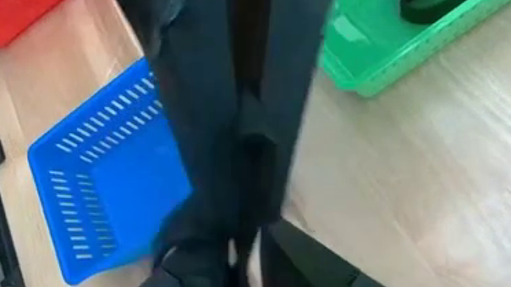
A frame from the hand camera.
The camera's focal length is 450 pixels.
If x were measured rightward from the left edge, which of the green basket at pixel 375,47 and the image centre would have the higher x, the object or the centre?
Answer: the object
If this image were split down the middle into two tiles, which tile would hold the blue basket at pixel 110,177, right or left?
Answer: left
